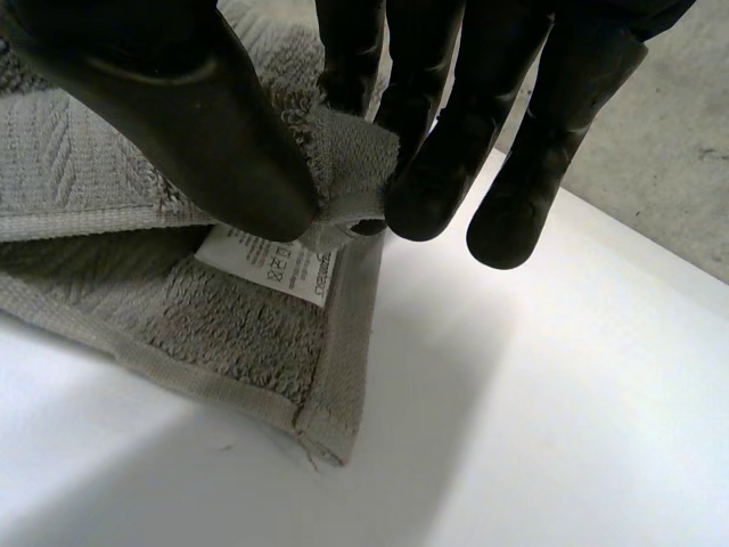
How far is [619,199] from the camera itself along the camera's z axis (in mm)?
536

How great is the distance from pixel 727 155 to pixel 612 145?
110mm

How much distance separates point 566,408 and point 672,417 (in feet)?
0.236

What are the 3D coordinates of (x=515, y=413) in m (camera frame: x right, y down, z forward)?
(0.071, 0.065, 0.204)

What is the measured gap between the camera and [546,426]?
0.667ft

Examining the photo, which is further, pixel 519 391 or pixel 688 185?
pixel 688 185

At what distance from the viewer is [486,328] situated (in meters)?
0.240

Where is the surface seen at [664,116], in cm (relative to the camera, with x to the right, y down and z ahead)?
(33.5, -16.9, 49.0)

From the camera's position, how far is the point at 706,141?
0.478 metres

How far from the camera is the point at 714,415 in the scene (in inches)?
9.87

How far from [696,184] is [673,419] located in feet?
1.225

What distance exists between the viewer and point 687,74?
470mm

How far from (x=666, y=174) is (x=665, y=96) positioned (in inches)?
3.36

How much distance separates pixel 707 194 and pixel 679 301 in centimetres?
19.4

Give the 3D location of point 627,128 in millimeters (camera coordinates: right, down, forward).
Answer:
(306, -162, 511)

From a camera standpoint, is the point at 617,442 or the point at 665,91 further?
the point at 665,91

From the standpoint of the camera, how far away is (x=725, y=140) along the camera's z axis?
1.542 ft

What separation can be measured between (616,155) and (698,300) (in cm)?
20.3

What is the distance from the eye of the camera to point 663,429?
0.750 feet

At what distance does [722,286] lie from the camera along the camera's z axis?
1.552 ft
